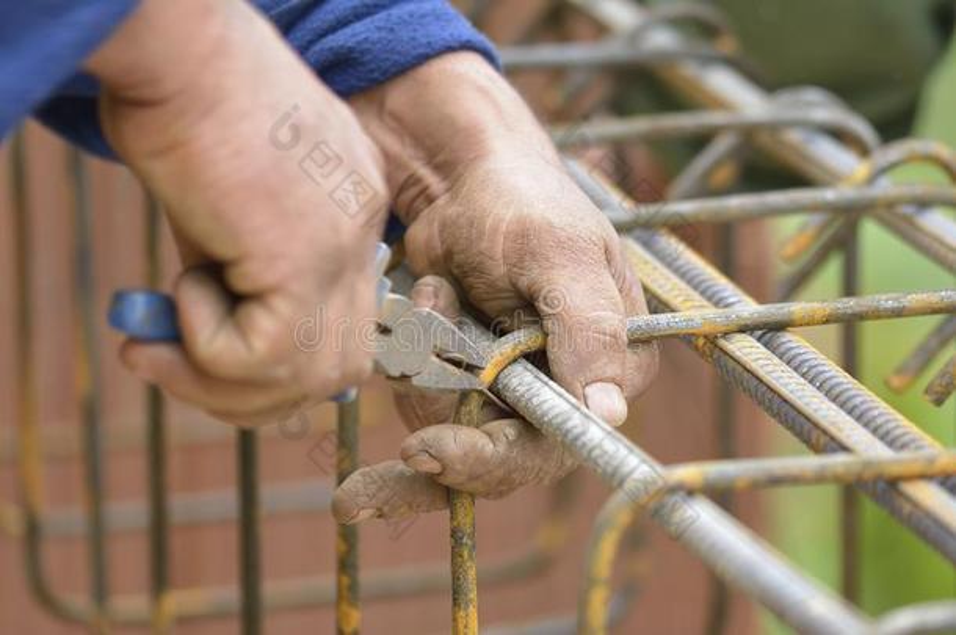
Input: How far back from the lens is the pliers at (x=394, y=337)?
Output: About 104.4 cm.
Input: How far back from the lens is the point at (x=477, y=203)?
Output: About 113.8 cm.
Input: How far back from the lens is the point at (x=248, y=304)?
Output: About 93.9 cm.
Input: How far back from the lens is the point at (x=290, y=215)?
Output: About 93.3 cm.
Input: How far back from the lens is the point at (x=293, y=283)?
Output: About 93.5 cm.
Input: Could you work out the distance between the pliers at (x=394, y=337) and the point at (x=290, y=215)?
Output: About 12.5 cm.
